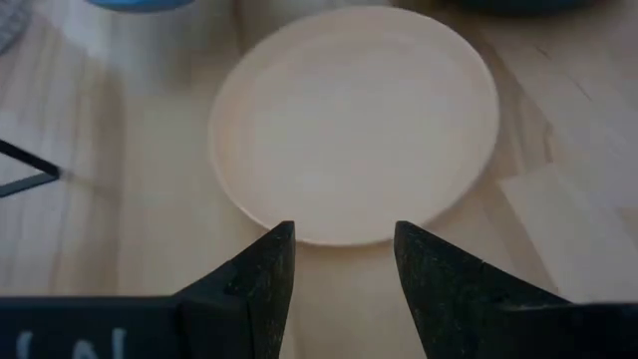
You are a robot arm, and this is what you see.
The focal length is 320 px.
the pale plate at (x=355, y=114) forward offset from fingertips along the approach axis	133 millimetres.
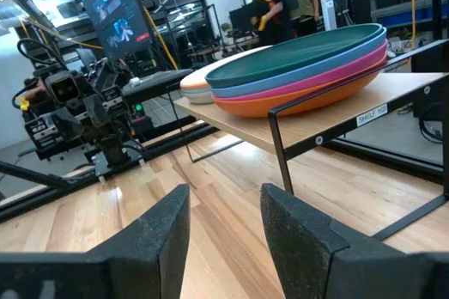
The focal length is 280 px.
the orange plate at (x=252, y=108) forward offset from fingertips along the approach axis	180 millimetres.
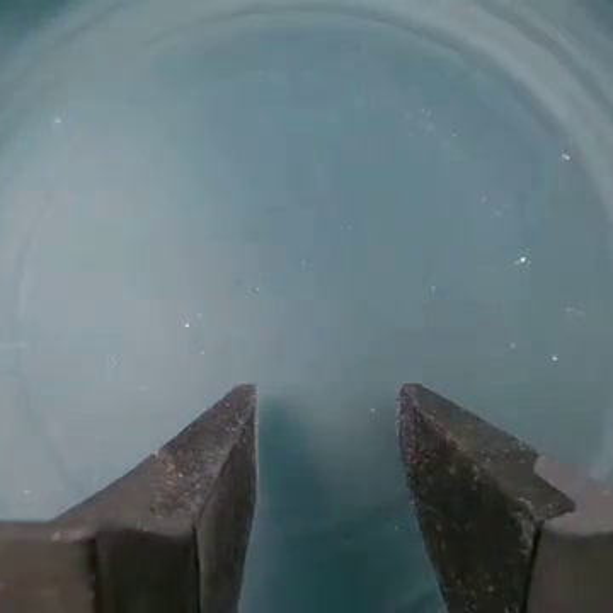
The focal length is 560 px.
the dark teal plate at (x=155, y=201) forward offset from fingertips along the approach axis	56 millimetres.
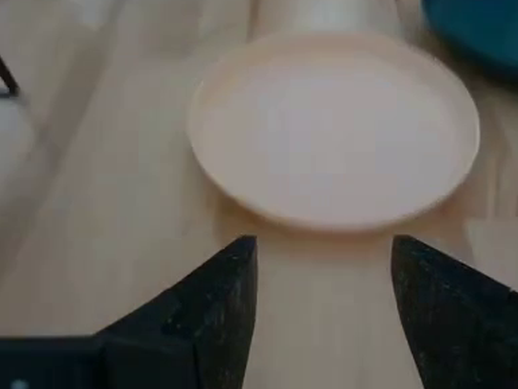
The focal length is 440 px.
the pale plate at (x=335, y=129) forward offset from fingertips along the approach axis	196 millimetres.
